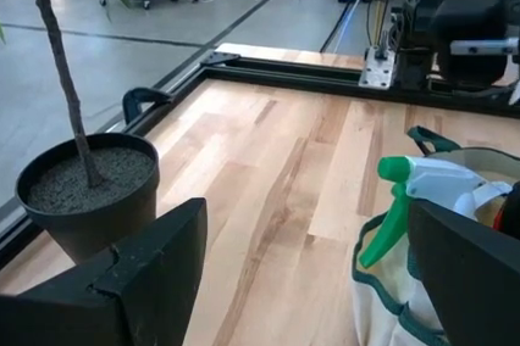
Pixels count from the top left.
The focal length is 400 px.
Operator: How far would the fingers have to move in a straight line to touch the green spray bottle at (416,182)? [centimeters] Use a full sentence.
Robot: The straight-line distance between the gripper tips and the green spray bottle at (416,182) is 13.7 cm.
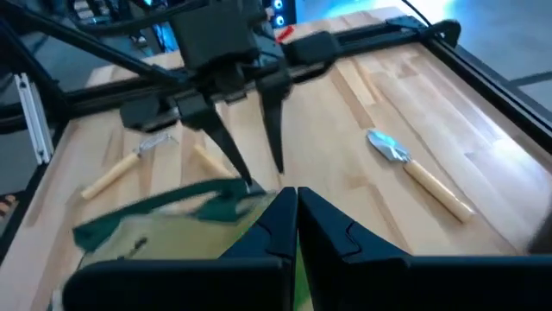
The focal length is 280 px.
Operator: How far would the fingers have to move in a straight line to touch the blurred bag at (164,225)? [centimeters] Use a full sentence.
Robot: The straight-line distance between the gripper tips and the blurred bag at (164,225) is 13.8 cm.
